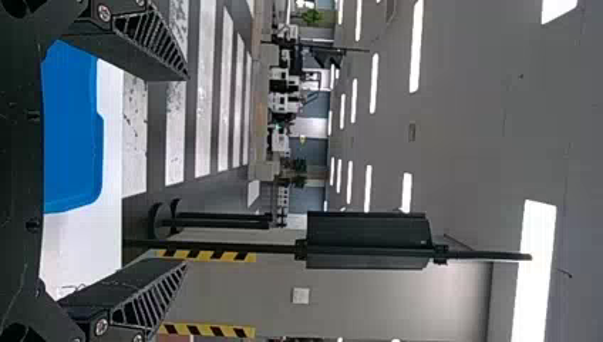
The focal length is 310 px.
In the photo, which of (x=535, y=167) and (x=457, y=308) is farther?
(x=457, y=308)

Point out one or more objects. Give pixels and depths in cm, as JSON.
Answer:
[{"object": "bin", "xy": [70, 134], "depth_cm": 40.1}]

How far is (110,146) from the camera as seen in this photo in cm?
56.3

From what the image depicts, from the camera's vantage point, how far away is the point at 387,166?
5560 mm

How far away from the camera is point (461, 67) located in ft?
10.29

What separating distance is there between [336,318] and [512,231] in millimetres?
1490

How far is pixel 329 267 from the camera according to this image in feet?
5.92

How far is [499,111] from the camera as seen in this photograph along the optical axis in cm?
247.3

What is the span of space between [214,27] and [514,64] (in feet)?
10.16

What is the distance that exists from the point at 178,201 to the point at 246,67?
3.89 m

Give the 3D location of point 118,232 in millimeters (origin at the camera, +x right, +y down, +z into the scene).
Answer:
(-360, 124, 601)

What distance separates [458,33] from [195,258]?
3.40m

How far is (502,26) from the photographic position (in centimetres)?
249.3

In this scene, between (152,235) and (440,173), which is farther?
(440,173)

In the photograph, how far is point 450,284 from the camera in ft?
8.07

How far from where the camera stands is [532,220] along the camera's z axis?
2055mm

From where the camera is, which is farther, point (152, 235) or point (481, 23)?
point (481, 23)

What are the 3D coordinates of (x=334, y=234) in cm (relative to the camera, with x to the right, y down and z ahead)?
(18.5, 36.2, 172.6)
